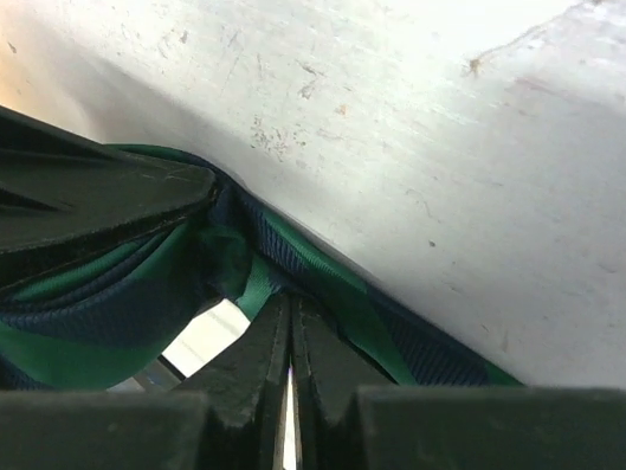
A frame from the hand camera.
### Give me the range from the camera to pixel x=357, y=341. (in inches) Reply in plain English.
From where the picture was taken, pixel x=357, y=341 is about 5 in away.

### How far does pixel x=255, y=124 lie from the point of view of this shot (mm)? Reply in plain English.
Measured from the camera, pixel x=255, y=124 is 119 mm away.

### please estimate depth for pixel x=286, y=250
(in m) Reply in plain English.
The camera sees pixel x=286, y=250 at a depth of 0.14 m.

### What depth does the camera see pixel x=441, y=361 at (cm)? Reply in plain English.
Pixel x=441, y=361 sits 12 cm from the camera.

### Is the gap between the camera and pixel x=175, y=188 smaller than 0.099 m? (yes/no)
No

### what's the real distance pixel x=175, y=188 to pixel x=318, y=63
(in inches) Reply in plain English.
A string stretched from pixel x=175, y=188 to pixel x=318, y=63 would measure 2 in.

